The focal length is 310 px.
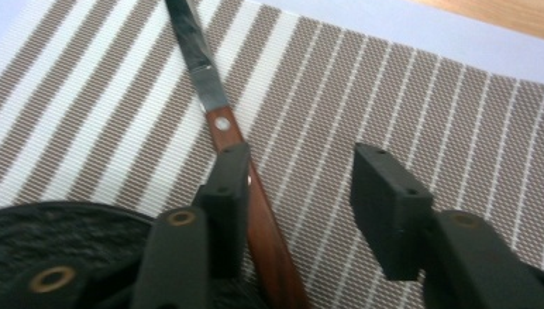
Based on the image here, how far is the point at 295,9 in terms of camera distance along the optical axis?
0.17 m

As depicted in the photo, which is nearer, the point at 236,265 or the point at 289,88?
the point at 236,265

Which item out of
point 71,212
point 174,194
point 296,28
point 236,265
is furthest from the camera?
point 296,28

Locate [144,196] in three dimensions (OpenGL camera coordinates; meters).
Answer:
(-0.060, -0.020, -0.143)

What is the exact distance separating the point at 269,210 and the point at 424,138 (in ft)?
0.27

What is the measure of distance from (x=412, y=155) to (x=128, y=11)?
0.564 ft

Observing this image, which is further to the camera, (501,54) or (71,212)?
(501,54)

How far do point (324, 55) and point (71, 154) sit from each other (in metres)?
0.14

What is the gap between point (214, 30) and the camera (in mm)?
168

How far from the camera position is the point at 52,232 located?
0.12 m

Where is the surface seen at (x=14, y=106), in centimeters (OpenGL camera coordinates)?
(-13.4, 2.5, -15.8)

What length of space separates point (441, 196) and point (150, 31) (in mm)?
173

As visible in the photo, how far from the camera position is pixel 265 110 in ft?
0.51

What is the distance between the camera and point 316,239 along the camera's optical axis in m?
0.14

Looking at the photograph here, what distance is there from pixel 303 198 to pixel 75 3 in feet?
0.56

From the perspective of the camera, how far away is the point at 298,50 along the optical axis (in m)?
0.16

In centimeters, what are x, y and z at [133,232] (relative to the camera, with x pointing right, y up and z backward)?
(-5.3, -3.0, -11.7)

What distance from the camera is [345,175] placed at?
0.474 feet

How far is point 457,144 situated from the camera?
0.15 meters

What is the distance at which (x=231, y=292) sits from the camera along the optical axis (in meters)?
0.11

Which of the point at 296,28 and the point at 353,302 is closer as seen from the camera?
the point at 353,302

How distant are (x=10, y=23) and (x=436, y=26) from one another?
23.9 cm

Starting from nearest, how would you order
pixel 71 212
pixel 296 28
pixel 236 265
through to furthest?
pixel 236 265 < pixel 71 212 < pixel 296 28
